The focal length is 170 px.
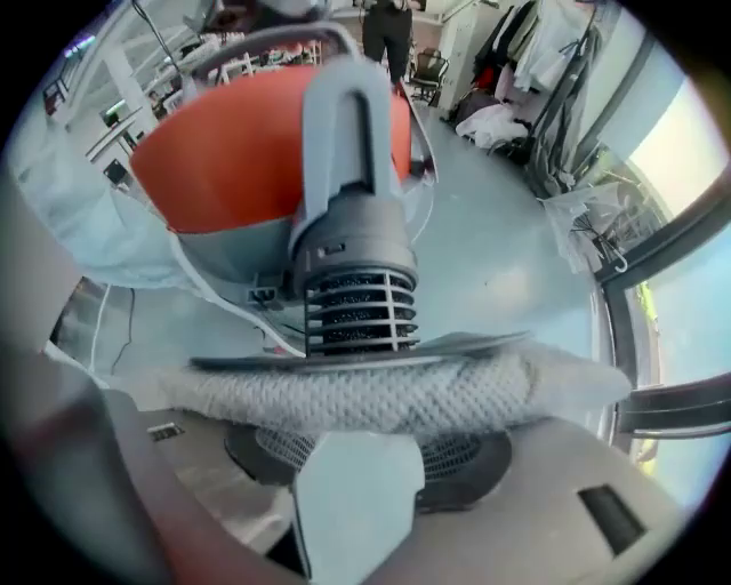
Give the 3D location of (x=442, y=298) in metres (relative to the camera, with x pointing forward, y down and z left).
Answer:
(0.502, 0.008, -0.237)

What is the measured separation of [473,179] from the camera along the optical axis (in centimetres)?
73.8

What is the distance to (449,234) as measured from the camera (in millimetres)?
591

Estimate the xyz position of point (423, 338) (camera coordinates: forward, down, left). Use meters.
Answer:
(0.459, 0.119, -0.161)

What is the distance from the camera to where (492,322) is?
47.6 centimetres

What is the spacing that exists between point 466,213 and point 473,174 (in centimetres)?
39.6

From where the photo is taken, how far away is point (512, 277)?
1.755ft

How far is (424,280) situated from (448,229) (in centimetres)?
26.1

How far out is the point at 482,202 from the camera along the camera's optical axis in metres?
0.672

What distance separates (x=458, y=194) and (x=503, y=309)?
1.817 ft

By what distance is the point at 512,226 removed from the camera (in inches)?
24.72

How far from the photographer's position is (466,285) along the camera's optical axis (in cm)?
52.0

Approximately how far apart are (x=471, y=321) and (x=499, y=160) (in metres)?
1.328

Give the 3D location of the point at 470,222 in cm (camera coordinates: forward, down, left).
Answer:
(61.9, -30.8, -43.5)

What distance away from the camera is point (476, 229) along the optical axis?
23.94 inches

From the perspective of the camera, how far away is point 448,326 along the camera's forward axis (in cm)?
47.3
